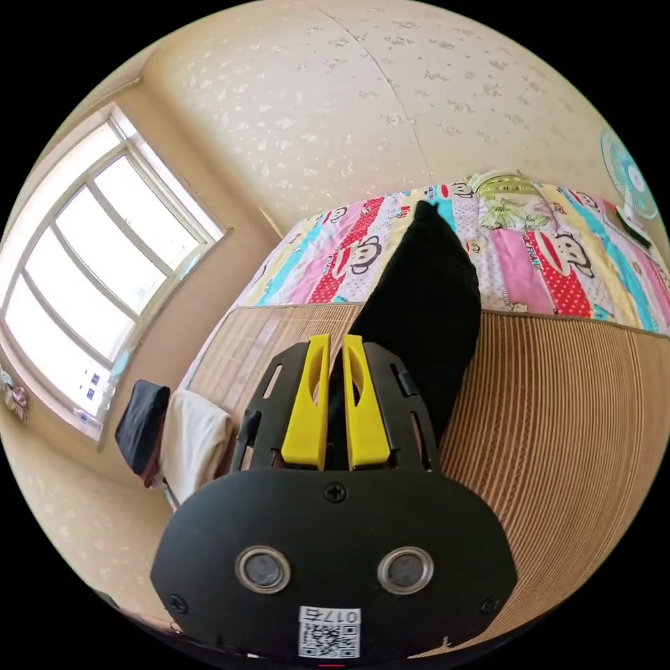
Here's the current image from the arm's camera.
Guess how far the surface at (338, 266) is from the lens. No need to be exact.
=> Approx. 73 cm
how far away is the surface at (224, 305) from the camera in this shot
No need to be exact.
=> Approx. 145 cm
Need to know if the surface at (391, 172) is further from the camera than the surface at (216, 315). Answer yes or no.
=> No
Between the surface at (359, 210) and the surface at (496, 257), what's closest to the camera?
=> The surface at (496, 257)
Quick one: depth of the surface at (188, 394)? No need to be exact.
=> Approx. 58 cm
